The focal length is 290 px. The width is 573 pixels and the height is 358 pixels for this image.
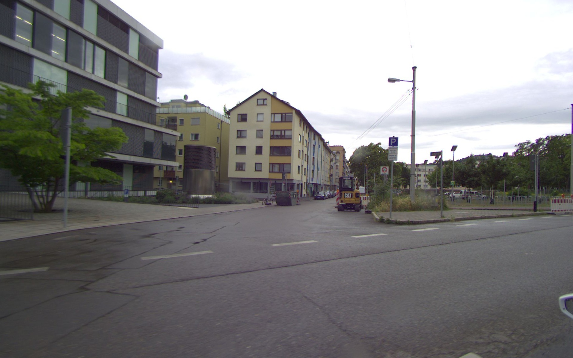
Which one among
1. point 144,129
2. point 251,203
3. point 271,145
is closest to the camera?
point 251,203

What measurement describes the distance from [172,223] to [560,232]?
13.5 m

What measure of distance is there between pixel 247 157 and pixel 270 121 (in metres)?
7.11

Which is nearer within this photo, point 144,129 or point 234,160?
point 144,129

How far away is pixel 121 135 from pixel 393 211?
1429cm

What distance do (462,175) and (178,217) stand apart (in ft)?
132

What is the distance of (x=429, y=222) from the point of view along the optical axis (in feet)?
40.5

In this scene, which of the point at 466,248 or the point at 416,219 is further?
the point at 416,219

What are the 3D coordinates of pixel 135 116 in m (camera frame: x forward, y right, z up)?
(34.00, -17.70, 7.21)

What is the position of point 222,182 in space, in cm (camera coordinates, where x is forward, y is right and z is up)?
(6130, -1379, -24)

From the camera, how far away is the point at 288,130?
49678mm

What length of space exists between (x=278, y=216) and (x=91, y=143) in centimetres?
962

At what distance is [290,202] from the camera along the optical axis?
30755 mm

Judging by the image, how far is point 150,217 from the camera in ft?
40.2

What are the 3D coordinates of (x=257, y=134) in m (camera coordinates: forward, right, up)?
(50.87, -5.42, 7.82)

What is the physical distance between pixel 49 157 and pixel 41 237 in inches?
223

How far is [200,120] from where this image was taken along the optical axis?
175ft

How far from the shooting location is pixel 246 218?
12899mm

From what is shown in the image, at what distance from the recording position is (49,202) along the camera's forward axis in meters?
13.3

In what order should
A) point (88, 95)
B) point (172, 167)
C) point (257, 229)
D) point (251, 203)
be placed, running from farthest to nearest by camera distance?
point (172, 167), point (251, 203), point (88, 95), point (257, 229)

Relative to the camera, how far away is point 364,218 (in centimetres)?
1356

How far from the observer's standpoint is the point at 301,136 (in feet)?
189

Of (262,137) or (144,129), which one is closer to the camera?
(144,129)
